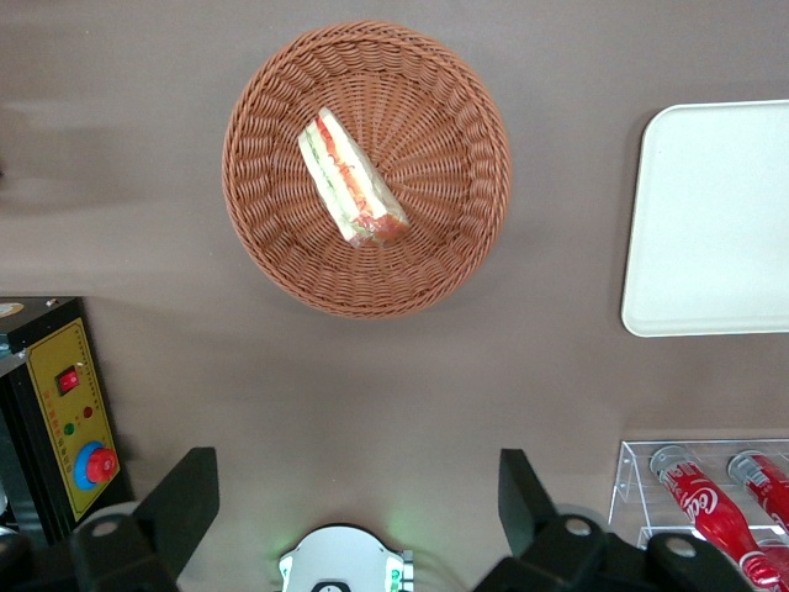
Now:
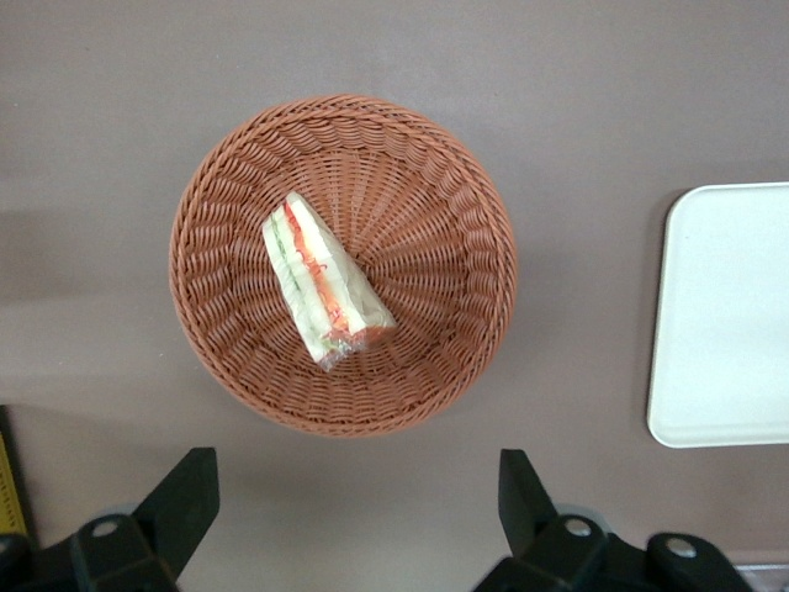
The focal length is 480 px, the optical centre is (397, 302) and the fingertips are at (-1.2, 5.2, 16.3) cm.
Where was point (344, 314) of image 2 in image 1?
[369, 203]
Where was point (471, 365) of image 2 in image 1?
[471, 258]
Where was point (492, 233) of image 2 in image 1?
[491, 143]
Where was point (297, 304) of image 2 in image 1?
[330, 196]
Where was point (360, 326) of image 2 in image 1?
[382, 212]
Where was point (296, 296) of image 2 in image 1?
[329, 191]
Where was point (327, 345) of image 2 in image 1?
[356, 228]
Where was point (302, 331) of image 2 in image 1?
[335, 217]
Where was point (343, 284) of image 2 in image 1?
[368, 180]
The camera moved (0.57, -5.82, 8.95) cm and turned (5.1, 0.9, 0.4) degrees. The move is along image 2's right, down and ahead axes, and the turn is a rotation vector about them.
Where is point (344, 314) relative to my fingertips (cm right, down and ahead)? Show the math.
Same point in image 1: (369, 203)
Lens distortion: small
With the camera's turn undone = (369, 203) rotated by (-5.1, -0.9, -0.4) degrees = (361, 247)
Parallax in y = 247 - 314 = -67 px
Pixels from centre = 247 - 302 = -55 px
Depth = (focal length × move down - pixels from centre × move ahead) / parallax = (480 × (-5.82) - (-55) × 8.95) / (-67) = (-2793.6 - (-492.25)) / (-67) = -2301.35 / (-67) = 34.3 cm
Right of the camera = (x - centre x) × depth / focal length = (344 - 397) × 34.3 / 480 = -3.8 cm
Down from the camera = (y - centre y) × depth / focal length = (314 - 302) × 34.3 / 480 = 0.9 cm
From the fingertips = (right, down, depth) - fingertips = (-3.8, 0.9, 34.3) - (-1.2, 5.2, 16.3) = (-2.6, -4.3, 18.0) cm
If I closed now, would that point be between the fingertips? no
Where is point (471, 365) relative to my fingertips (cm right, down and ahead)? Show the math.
Same point in image 1: (471, 258)
Lens distortion: small
With the camera's turn undone = (471, 258) rotated by (-5.1, -0.9, -0.4) degrees = (463, 300)
Parallax in y = 300 - 365 = -65 px
Pixels from centre = 300 - 302 = -2 px
Depth = (focal length × move down - pixels from centre × move ahead) / parallax = (480 × (-5.82) - (-2) × 8.95) / (-65) = (-2793.6 - (-17.9)) / (-65) = -2775.7 / (-65) = 42.7 cm
Right of the camera = (x - centre x) × depth / focal length = (471 - 397) × 42.7 / 480 = 6.6 cm
Down from the camera = (y - centre y) × depth / focal length = (365 - 302) × 42.7 / 480 = 5.6 cm
From the fingertips = (right, down, depth) - fingertips = (6.6, 5.6, 42.7) - (-1.2, 5.2, 16.3) = (7.8, 0.4, 26.4) cm
If I closed now, would that point be between the fingertips? no
